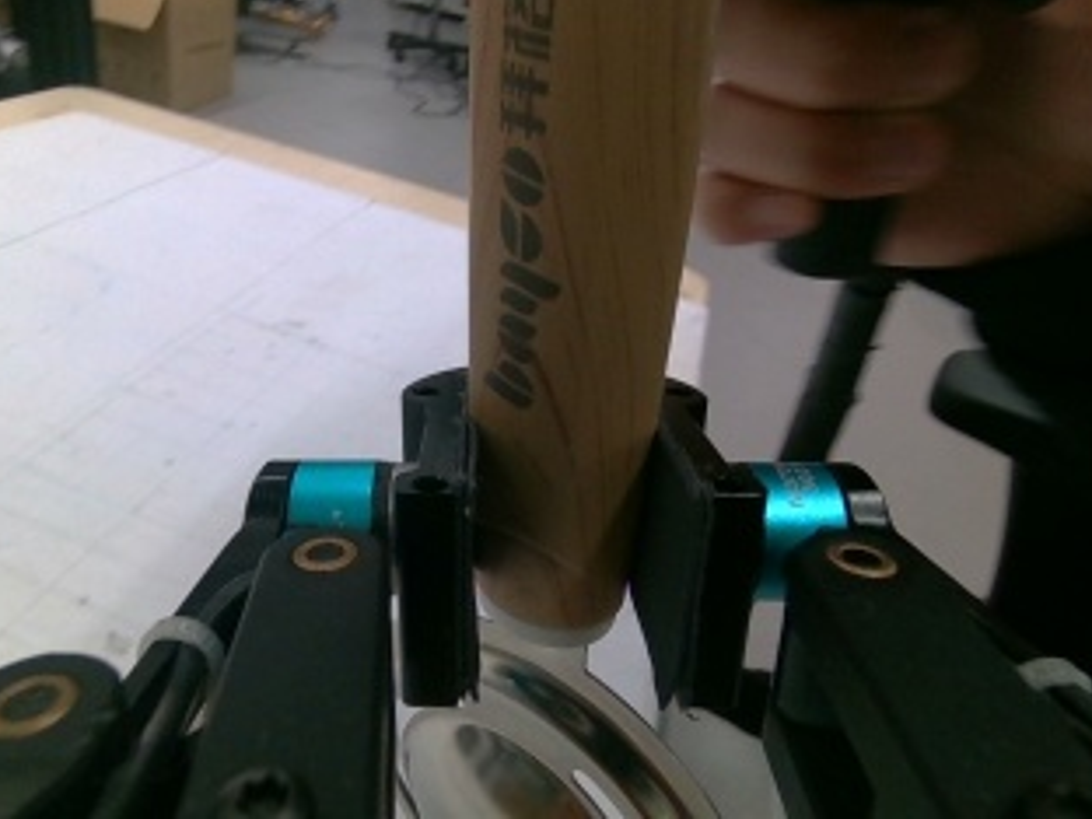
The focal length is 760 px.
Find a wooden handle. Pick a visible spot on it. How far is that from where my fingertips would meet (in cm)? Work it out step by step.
Where the fingertips would meet: at (542, 440), depth ≈ 11.2 cm
Wooden handle: at (589, 43), depth ≈ 6.9 cm
Ahead = object depth - fingertip depth = 6.9 - 11.2 = -4.3 cm
Right of the fingertips ≈ 0.0 cm
Down from the fingertips ≈ -3.9 cm
Distance = √(ahead² + right² + down²) = √((-4.3)² + 0.0² + (-3.9)²) = 5.8 cm
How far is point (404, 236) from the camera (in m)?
0.51
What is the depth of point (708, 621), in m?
0.08
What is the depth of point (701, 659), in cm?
7.9
